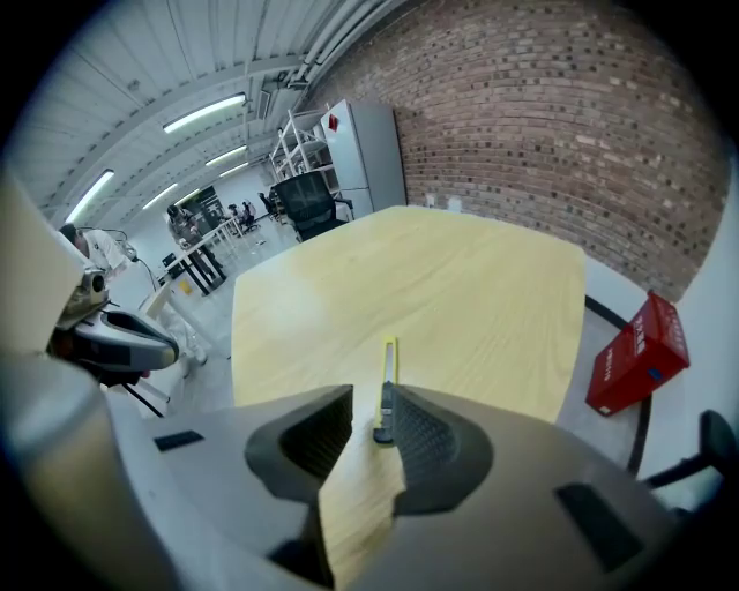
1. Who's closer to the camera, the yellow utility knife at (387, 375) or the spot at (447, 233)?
The yellow utility knife at (387, 375)
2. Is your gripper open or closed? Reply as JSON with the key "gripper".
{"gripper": "open"}
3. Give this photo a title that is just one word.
Workshop
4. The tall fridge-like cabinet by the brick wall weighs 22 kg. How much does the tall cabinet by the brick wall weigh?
22 kg
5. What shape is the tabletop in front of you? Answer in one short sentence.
The tabletop is roughly rectangular with rounded corners.
